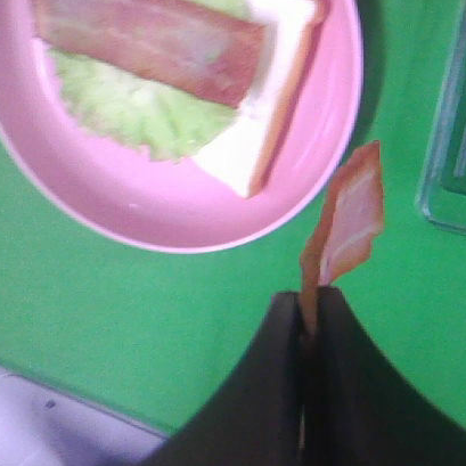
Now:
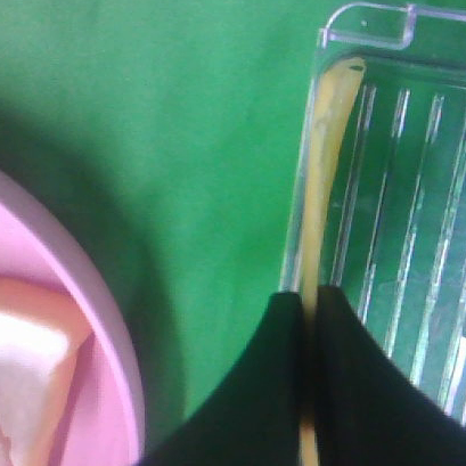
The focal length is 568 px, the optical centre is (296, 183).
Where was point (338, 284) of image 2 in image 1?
out of view
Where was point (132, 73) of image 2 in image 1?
out of view
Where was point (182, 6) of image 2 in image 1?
out of view
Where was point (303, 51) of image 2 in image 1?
out of view
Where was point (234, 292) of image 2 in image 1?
out of view
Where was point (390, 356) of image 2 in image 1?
out of view
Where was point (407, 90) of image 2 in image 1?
out of view
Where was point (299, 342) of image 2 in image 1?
on the gripper
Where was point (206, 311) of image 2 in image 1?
[403, 12]
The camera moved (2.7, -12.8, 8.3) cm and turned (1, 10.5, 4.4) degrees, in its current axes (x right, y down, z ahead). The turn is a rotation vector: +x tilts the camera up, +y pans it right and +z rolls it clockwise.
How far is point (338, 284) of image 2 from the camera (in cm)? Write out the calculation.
In image 1: out of view, so can't triangulate
Depth by eye: about 20.3 cm
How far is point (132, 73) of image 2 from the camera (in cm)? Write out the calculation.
In image 1: out of view, so can't triangulate
Depth by eye: about 19.0 cm
